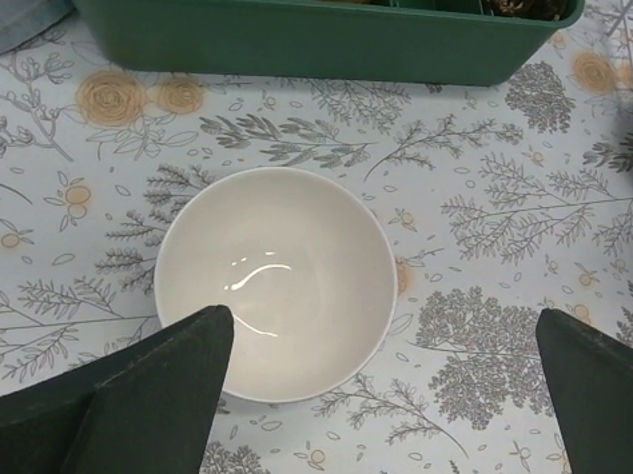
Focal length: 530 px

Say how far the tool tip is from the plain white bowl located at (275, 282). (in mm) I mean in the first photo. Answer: 179
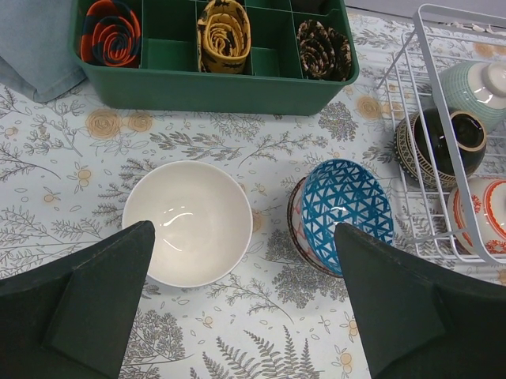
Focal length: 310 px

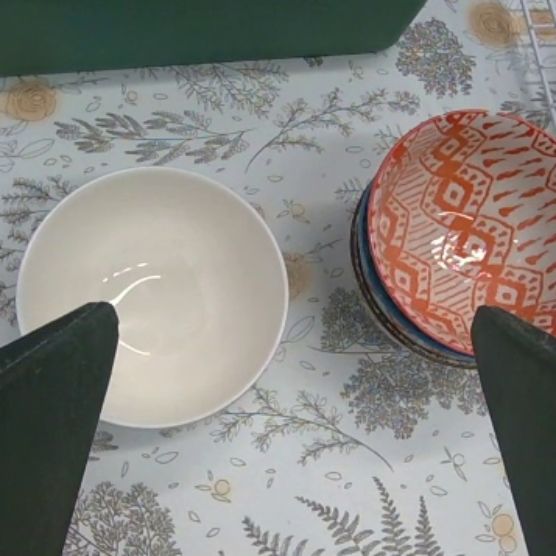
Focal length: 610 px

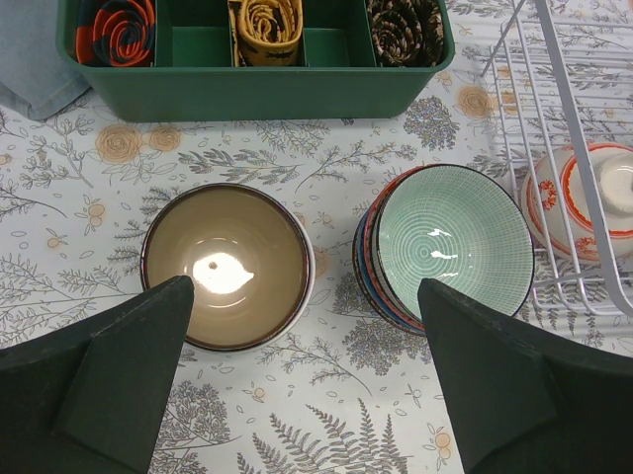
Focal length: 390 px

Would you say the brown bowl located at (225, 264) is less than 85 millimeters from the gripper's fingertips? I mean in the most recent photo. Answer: No
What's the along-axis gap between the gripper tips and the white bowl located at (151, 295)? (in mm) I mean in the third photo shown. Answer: 103
